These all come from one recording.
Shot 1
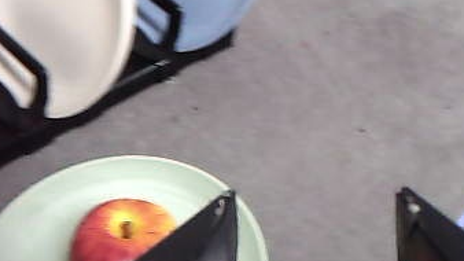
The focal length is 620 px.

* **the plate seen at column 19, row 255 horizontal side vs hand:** Left.
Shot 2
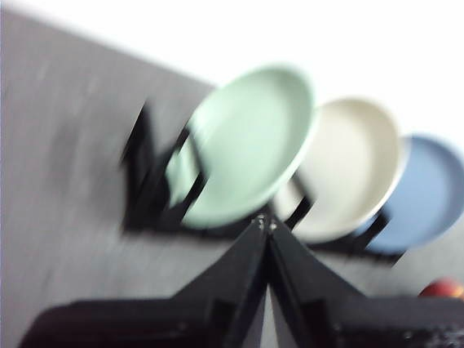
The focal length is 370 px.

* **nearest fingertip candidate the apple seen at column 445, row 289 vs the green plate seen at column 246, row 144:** The green plate.
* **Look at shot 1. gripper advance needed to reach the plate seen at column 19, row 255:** 266 mm.
